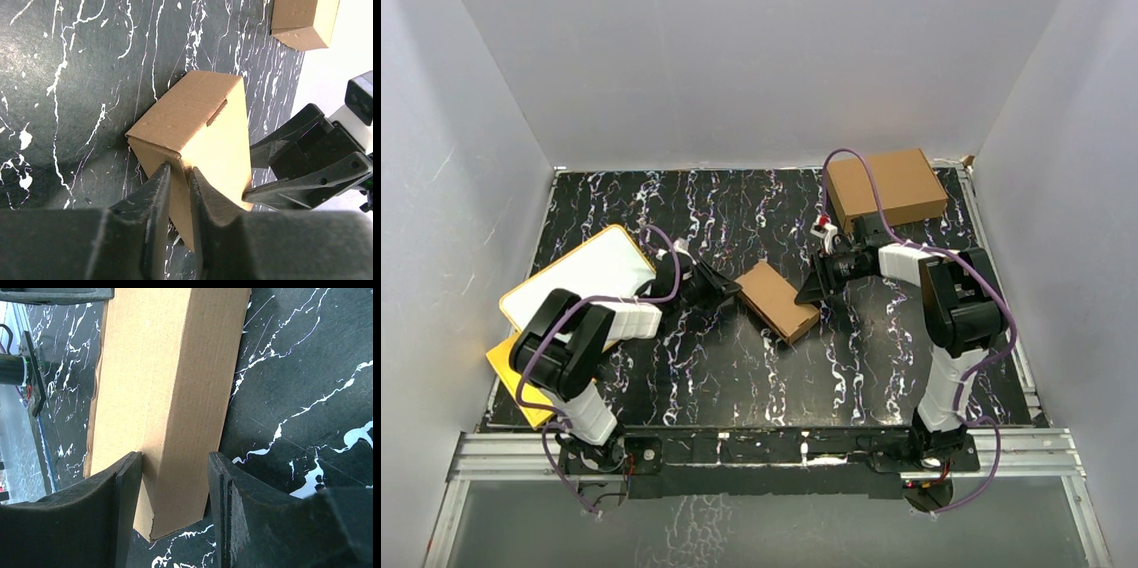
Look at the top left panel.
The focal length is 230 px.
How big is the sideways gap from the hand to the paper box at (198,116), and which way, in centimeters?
Looks like 1.2 cm to the right.
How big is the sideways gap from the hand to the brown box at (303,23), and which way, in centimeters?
Looks like 17.7 cm to the right.
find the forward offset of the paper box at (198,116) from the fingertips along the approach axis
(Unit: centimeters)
3.0 cm ahead.
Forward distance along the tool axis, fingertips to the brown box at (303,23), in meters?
I'd say 0.266 m.
